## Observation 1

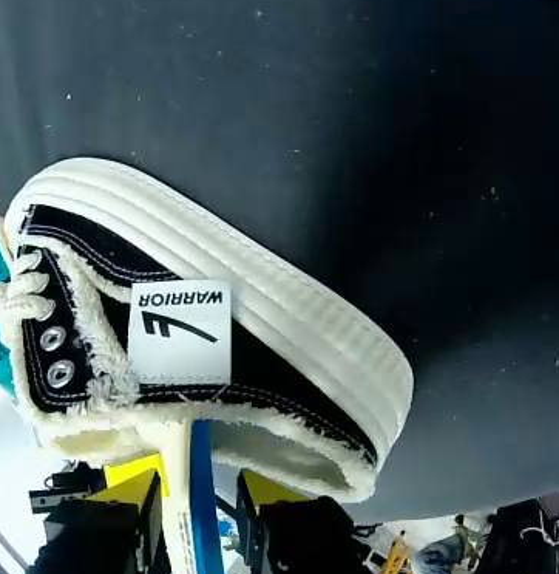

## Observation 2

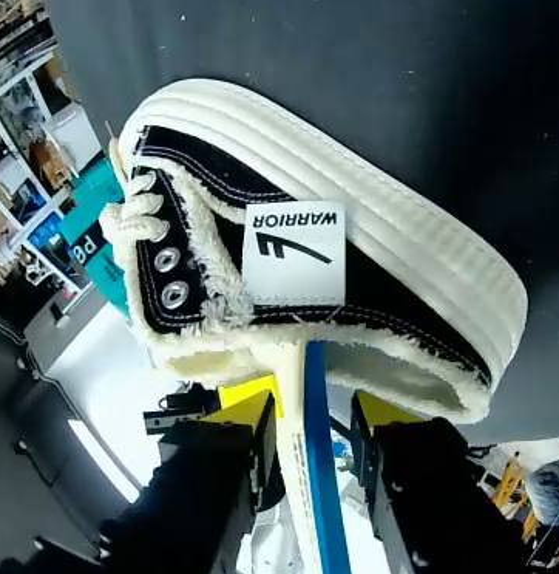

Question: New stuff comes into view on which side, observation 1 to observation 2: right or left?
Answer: Left

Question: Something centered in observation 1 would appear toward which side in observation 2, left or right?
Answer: Right

